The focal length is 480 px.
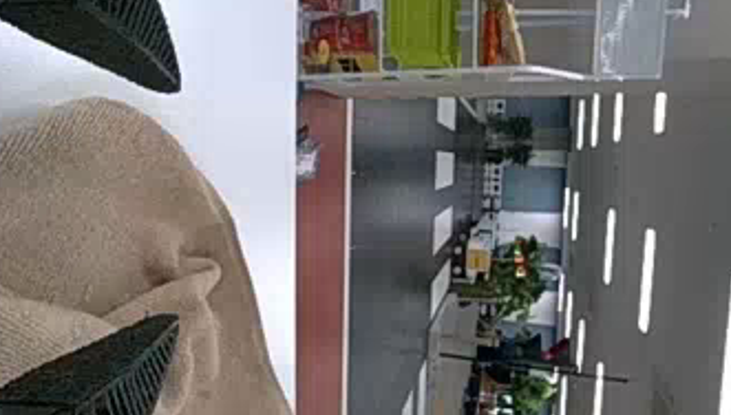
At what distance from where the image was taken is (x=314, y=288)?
277.9cm

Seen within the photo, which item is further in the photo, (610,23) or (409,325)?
(409,325)

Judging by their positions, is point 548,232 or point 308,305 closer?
point 308,305

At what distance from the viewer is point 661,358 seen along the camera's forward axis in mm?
5290

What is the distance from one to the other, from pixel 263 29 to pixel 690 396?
17.595 feet

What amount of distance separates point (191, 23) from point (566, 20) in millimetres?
1868

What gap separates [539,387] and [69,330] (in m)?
12.209

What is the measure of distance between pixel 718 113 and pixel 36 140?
5.052 m

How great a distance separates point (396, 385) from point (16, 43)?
4.967m

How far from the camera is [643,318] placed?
5.889 metres

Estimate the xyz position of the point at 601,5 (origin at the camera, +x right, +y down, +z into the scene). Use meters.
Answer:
(0.716, -0.614, 1.435)

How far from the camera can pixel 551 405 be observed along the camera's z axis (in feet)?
35.758

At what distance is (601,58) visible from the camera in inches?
57.51

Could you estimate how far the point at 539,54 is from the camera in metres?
1.917

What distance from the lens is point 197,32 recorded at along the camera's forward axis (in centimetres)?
37.8

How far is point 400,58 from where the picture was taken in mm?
1414

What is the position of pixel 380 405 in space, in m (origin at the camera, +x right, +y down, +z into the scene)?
(0.137, 1.769, 4.284)

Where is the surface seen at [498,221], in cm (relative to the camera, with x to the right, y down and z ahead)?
(317.7, 34.3, 1149.7)

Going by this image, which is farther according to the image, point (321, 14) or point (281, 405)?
point (321, 14)

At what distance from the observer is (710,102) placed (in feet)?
13.964

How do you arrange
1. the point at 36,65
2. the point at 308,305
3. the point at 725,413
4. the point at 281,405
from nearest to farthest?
the point at 36,65 → the point at 281,405 → the point at 308,305 → the point at 725,413

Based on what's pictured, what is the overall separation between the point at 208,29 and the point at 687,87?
2.563 meters

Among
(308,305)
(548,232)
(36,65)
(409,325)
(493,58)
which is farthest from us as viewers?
(548,232)
